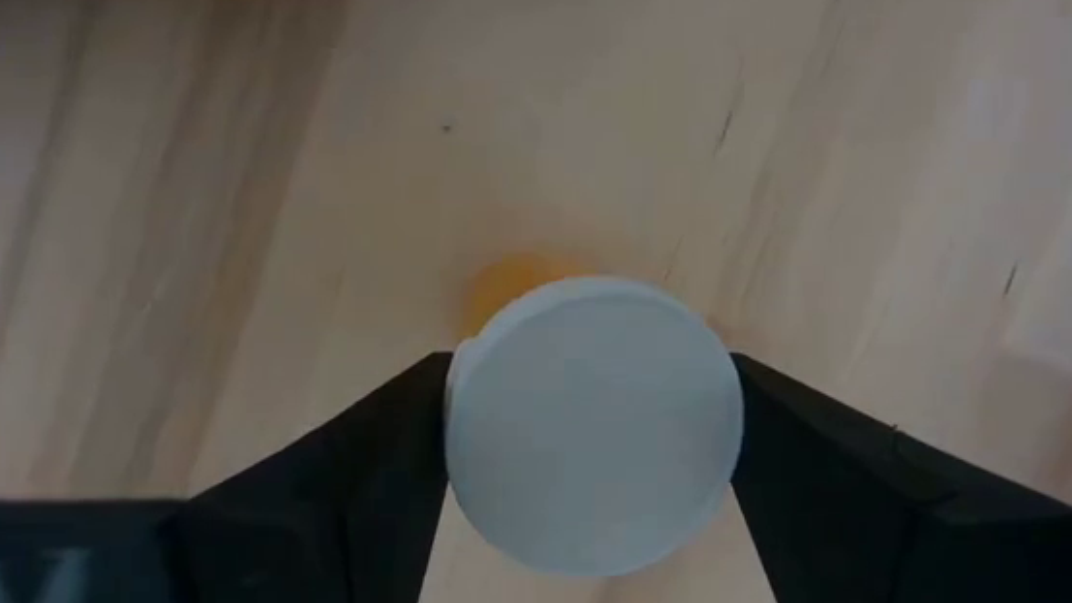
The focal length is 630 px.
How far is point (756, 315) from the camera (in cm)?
17.1
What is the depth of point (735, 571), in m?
0.183
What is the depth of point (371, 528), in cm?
6.5
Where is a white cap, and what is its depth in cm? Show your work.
Position in the image: (596, 400)
Opposite edges: (594, 278), (594, 574)
Apparent size = 574 - 278 = 296 px
True size ≈ 4.5 cm
Distance from the camera = focal length · true size / apparent size = 630 · 4.5 / 296 = 9.6 cm
